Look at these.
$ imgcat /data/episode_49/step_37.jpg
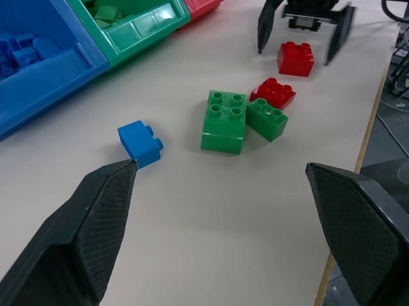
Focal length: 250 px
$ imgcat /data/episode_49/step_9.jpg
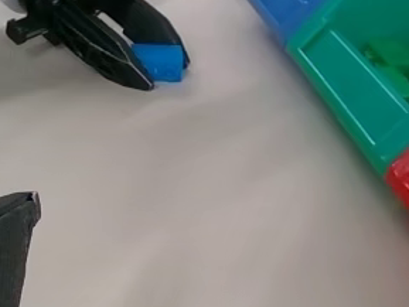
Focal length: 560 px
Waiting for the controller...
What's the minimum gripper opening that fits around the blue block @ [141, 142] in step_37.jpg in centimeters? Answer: 2.2 cm
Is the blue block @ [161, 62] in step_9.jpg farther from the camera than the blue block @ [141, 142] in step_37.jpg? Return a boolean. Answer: True
